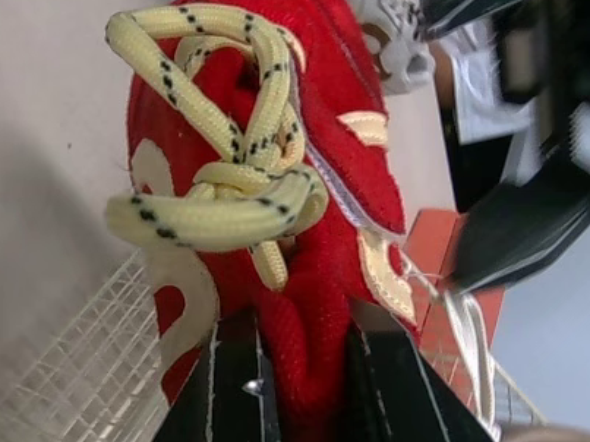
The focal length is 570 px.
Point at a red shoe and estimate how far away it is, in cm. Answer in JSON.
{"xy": [265, 208], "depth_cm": 6.8}
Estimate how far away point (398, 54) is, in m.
0.48
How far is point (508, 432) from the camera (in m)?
0.29
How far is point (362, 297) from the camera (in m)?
0.10
